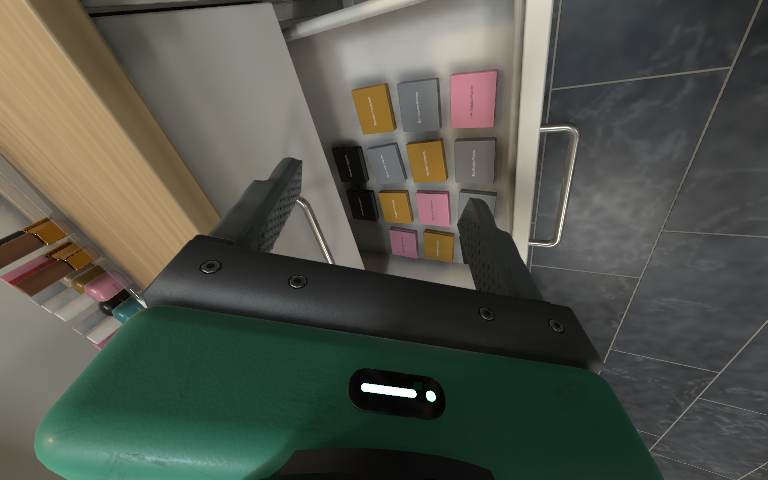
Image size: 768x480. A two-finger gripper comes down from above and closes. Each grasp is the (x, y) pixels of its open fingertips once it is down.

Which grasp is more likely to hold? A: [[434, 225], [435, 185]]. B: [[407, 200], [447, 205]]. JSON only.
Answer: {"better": "A", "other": "finger_hits_object"}

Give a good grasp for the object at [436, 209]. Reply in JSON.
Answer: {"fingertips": [[415, 204], [455, 208]]}

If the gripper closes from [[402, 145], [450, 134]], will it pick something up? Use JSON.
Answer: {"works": true}

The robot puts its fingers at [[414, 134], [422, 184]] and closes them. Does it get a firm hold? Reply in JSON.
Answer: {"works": true}

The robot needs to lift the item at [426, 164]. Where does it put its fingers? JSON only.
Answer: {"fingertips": [[421, 134], [423, 183]]}

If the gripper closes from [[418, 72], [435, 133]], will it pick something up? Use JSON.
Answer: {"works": true}

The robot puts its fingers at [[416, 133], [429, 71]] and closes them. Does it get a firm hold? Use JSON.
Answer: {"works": true}

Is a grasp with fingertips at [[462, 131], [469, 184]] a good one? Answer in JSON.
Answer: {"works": true}

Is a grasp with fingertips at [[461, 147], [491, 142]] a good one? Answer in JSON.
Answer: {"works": false, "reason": "too_narrow"}

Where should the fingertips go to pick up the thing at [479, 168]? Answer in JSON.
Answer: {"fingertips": [[450, 159], [504, 159]]}

